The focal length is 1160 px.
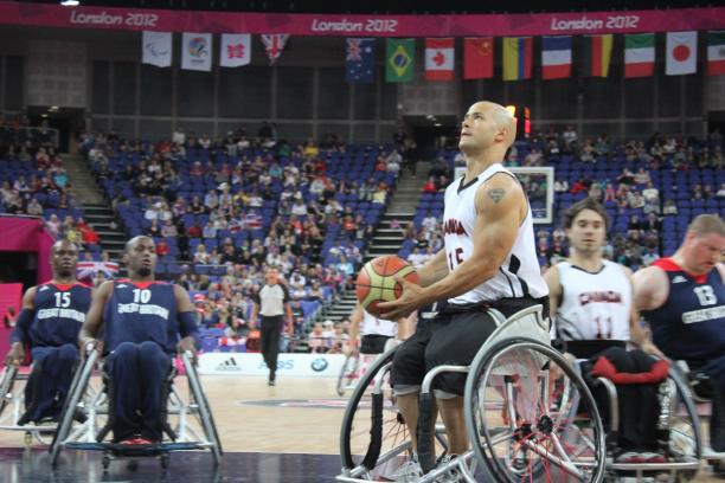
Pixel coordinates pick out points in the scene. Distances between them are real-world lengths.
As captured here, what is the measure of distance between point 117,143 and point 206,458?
2440 cm

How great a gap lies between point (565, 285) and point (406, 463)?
5.31 feet

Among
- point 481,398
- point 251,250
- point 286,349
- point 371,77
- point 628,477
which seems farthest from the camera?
point 371,77

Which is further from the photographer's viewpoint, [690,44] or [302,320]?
[690,44]

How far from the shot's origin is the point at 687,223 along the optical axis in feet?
80.7

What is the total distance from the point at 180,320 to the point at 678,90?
27.0 m

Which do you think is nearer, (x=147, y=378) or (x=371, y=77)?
(x=147, y=378)

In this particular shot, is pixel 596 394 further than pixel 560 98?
No

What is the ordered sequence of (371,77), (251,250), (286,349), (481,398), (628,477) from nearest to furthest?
(481,398), (628,477), (286,349), (251,250), (371,77)

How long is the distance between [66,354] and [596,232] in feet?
13.4

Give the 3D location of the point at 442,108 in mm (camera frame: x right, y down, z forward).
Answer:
(2235, -3726, 32312)

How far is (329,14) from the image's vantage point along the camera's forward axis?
99.6 ft

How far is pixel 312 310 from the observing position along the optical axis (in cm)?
2238

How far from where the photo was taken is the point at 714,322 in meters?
6.46

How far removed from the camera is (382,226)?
90.3ft

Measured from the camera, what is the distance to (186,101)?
3375cm

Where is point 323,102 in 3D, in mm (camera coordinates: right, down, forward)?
(-1135, -4102, 34062)

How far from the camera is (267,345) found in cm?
1608

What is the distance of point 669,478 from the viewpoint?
5.71m

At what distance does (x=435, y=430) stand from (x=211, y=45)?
86.5ft

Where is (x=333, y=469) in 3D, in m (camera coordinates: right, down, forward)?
(-0.17, 1.32, 6.70)

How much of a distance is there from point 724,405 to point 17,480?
3760 mm

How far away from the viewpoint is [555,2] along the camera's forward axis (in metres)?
30.8
